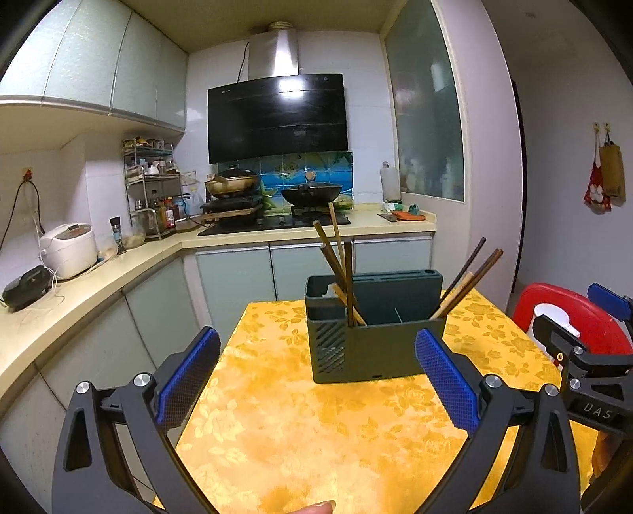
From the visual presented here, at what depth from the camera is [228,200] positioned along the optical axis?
1.14m

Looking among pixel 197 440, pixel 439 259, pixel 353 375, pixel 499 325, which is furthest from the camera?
pixel 439 259

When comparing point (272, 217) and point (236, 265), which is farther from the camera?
point (272, 217)

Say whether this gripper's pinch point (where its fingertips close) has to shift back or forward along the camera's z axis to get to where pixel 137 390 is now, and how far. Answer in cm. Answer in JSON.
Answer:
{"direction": "back", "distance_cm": 7.3}

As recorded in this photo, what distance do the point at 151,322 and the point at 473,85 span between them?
1.51 metres

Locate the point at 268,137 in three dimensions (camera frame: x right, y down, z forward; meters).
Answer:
(-0.276, -0.734, 1.279)

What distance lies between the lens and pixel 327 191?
116.7cm

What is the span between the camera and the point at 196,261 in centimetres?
106.2

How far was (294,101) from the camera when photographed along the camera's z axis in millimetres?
1207

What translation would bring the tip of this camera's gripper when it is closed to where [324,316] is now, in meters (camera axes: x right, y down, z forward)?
(0.012, 0.040, 0.199)

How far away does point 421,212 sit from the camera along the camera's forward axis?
1135 mm

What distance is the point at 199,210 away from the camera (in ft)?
4.66

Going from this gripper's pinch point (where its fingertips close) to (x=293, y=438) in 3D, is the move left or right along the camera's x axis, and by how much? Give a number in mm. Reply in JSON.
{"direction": "left", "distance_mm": 30}

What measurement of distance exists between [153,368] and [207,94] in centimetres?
166.3

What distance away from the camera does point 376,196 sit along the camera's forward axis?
154.0 centimetres

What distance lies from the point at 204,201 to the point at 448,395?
1681 mm

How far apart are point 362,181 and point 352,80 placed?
0.73m

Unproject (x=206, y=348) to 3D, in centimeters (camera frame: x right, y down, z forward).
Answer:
(-4.7, 3.7, 9.4)

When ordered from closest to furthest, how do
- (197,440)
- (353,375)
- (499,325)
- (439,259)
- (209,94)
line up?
(197,440) → (353,375) → (499,325) → (439,259) → (209,94)

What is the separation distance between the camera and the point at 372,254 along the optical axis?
1071 mm

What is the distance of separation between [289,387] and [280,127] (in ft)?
4.43

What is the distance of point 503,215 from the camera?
29.23 inches

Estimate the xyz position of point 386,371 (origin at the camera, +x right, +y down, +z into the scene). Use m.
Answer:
(0.114, 0.176, 0.355)

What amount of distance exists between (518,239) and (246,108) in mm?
1585

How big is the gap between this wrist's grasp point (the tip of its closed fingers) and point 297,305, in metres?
0.51

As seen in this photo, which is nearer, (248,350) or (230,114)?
(248,350)
